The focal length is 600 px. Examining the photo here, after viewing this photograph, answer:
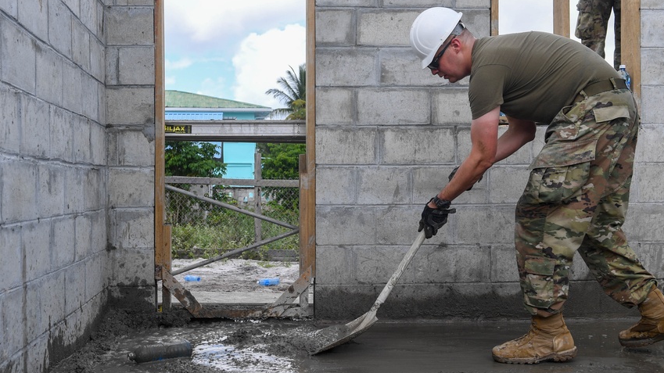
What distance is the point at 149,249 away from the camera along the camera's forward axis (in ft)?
11.7

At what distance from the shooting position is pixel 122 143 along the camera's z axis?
11.7 ft

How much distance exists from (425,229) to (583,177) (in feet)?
2.45

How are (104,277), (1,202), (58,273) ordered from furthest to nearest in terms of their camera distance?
(104,277) → (58,273) → (1,202)

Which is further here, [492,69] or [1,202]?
[492,69]

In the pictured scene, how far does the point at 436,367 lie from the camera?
2.66 m

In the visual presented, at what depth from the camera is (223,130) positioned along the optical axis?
6.75m

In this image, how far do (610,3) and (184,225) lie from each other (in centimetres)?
626

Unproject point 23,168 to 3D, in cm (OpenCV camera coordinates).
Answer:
(-117, -7, 225)

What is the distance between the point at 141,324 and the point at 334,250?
121 centimetres

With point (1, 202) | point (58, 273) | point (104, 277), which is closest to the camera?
point (1, 202)

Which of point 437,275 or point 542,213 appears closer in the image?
point 542,213

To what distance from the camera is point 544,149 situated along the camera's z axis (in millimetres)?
2707

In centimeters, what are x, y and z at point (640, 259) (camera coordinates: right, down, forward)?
(190, 45, 371)

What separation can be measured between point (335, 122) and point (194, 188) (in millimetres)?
5839

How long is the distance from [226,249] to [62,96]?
17.9 ft

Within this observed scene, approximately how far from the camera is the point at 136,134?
11.7ft

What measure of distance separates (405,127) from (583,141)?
124 centimetres

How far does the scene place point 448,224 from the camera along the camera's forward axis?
3.68 m

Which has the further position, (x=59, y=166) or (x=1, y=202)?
(x=59, y=166)

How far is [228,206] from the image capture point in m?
5.64

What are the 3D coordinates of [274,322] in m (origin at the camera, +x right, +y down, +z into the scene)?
(-0.35, 0.82, 3.62)

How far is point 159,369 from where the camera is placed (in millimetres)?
2645
